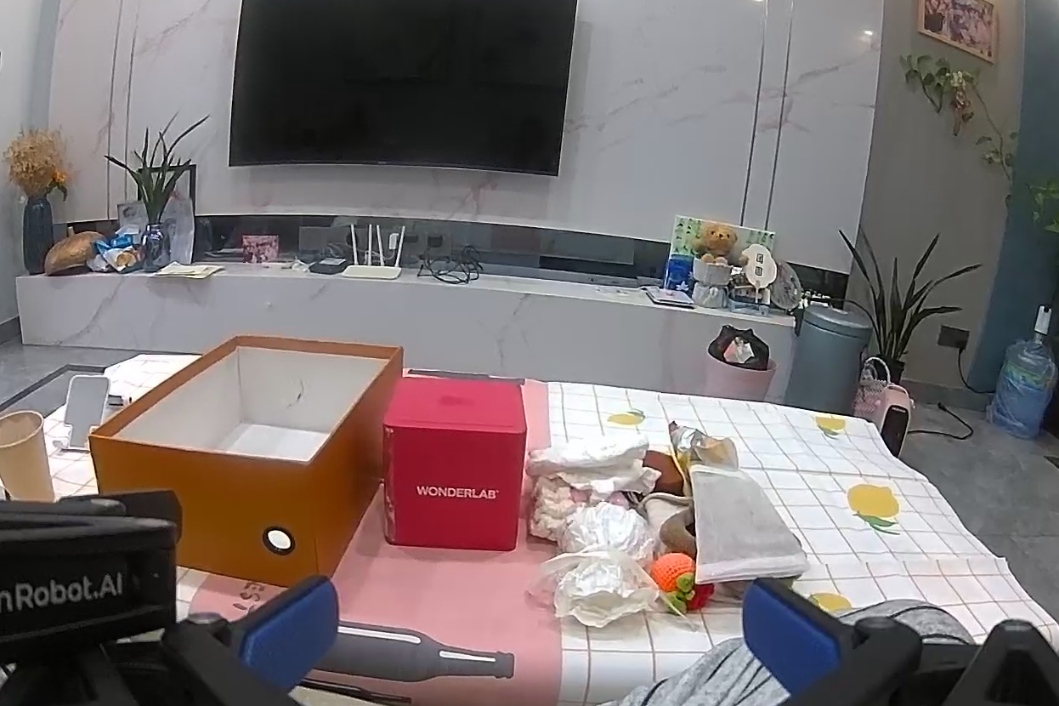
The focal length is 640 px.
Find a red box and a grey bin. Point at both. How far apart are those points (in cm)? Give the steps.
Red box: pixel (450, 434), depth ≈ 50.0 cm
Grey bin: pixel (833, 338), depth ≈ 182.6 cm
Difference in the image plane ≈ 100.6 cm
Depth difference = 182.6 - 50.0 = 132.6 cm
Straight-line distance = √(difference in the image plane² + depth difference²) = √(100.6² + 132.6²) = 166.4 cm
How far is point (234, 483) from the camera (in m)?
0.419
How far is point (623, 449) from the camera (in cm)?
58.9
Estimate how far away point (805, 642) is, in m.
0.102
